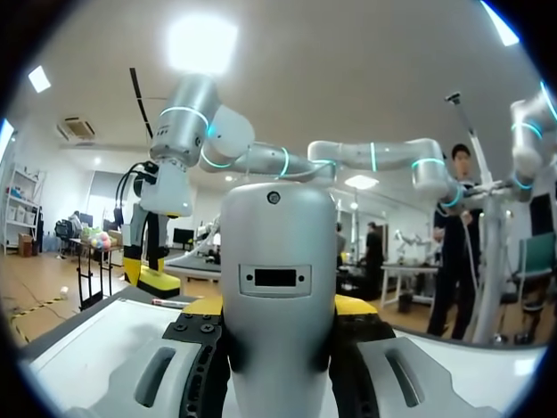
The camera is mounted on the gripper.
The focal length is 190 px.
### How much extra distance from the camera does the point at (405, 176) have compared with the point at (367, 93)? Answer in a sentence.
That's about 1.71 m.

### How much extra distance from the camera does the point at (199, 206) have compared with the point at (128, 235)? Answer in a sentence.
That's about 4.30 m.

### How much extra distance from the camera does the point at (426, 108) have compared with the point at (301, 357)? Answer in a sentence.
That's about 1.50 m.

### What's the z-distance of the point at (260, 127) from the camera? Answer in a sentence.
The point at (260, 127) sits about 2.65 m away.

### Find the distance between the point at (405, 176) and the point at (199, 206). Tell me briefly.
4.93 m or so.

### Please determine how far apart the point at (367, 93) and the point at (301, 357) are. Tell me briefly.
About 2.37 m.

